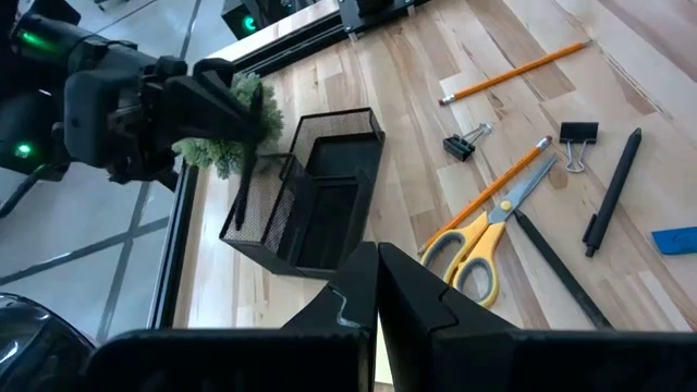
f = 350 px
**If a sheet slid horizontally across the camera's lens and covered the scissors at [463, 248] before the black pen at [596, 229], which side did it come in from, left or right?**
Left.

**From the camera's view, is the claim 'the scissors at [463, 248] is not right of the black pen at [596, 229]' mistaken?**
No.

